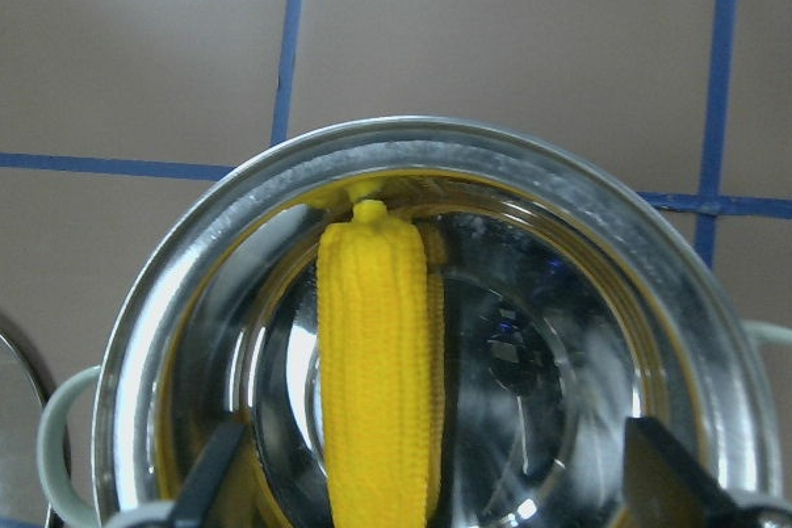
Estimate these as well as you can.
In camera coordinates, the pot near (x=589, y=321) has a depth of 26.8 cm.
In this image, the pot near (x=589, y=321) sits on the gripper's right.
